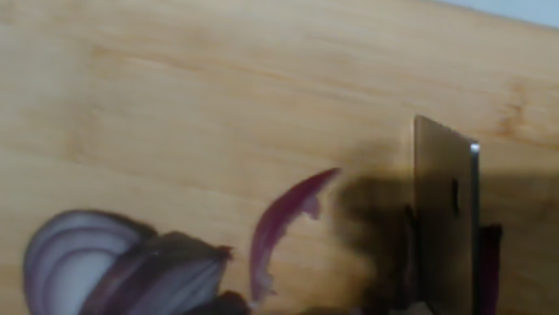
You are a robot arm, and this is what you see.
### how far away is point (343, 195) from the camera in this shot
0.226 m, roughly.

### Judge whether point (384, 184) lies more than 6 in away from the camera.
Yes.

